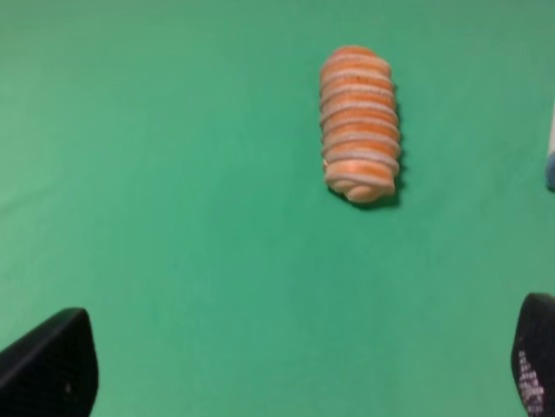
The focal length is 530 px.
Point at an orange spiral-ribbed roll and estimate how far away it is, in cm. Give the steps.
Pixel: (359, 122)
Edges: (321, 126), (397, 122)
Span in pixels = sqrt((397 - 321)^2 + (126 - 122)^2) = 76 px
Real span ≈ 6.2 cm
Depth = focal length * real span / span in pixels = 530 * 6.2 / 76 = 43.2 cm
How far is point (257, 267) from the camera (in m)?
0.406
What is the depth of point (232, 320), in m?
0.386
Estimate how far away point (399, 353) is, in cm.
37.2
